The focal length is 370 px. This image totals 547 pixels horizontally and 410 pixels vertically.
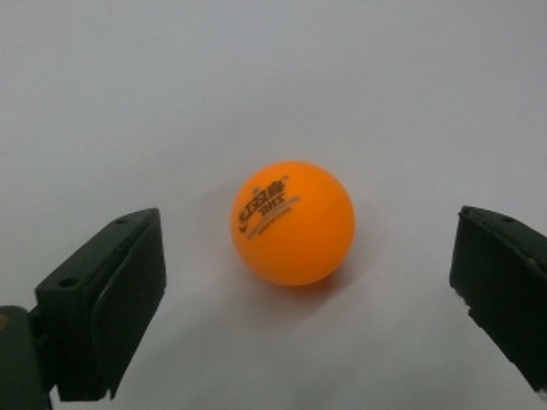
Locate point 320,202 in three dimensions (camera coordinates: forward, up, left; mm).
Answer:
(107, 1, -13)

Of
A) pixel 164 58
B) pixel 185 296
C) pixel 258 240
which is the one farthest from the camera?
pixel 164 58

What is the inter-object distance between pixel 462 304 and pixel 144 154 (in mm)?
139

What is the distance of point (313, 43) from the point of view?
20.3cm

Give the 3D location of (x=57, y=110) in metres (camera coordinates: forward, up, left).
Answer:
(0.172, 0.044, 0.101)

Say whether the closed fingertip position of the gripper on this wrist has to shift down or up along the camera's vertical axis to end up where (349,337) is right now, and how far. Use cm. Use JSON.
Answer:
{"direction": "down", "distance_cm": 3.7}

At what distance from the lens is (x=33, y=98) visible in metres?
0.175

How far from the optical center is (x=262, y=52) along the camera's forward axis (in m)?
0.198

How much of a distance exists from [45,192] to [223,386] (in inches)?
4.11

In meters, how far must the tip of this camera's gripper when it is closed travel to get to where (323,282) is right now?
0.031

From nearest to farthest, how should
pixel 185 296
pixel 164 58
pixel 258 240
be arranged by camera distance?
pixel 258 240, pixel 185 296, pixel 164 58

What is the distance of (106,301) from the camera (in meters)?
0.068

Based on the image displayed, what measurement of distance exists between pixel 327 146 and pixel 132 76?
10.4 cm

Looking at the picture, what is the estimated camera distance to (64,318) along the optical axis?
0.062m

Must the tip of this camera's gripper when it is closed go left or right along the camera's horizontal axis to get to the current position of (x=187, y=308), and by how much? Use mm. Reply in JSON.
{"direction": "left", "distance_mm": 39}

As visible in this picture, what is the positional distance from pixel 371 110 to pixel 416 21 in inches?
3.23

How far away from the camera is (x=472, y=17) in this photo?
22.2cm

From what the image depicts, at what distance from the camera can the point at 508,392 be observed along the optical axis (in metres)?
0.117

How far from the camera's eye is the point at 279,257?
0.108 meters

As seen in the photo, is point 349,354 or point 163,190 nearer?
point 349,354

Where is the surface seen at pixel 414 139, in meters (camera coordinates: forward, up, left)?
(0.171, 0.030, -0.065)

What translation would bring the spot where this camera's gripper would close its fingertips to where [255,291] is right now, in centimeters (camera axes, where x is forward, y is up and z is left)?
(1.8, -2.3, 1.6)

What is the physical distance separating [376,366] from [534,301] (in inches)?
2.49

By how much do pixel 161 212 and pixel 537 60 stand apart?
0.215 m

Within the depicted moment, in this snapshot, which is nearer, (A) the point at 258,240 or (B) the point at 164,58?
(A) the point at 258,240

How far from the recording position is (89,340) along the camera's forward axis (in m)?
0.063

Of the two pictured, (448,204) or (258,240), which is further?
(448,204)
